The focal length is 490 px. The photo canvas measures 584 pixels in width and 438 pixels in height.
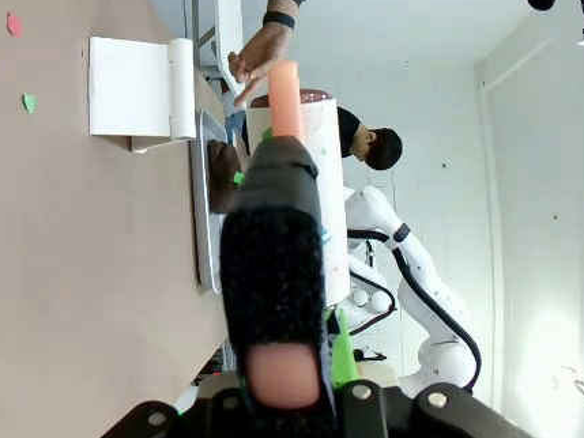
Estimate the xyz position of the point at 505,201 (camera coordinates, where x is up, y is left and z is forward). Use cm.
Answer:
(13.8, -177.9, 383.3)

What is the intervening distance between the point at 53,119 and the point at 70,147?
3.7 cm

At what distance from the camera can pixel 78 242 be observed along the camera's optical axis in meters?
0.411

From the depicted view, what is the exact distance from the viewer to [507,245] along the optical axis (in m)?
3.818

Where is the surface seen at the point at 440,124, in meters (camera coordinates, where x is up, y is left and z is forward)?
(0.857, -1.358, 4.293)

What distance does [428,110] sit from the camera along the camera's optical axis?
431.8 centimetres

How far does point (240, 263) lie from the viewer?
0.082 m

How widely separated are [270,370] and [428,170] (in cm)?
441.2

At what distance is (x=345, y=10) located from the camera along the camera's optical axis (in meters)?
3.466

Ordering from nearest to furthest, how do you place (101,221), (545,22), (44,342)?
(44,342), (101,221), (545,22)

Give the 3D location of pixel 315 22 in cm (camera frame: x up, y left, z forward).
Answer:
(155.4, -19.5, 368.0)

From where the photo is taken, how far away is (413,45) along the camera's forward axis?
12.629ft

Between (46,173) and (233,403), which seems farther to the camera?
(46,173)

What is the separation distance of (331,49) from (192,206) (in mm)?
3562

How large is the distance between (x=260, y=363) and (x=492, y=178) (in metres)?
4.381

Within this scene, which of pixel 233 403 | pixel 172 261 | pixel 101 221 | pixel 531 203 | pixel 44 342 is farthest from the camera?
pixel 531 203

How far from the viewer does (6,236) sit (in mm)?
297

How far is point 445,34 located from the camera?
3.662 metres

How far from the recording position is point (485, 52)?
3.829 metres

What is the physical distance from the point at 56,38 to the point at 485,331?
14.418ft

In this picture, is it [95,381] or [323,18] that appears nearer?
[95,381]

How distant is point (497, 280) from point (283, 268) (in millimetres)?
4414

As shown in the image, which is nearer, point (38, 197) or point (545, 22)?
point (38, 197)
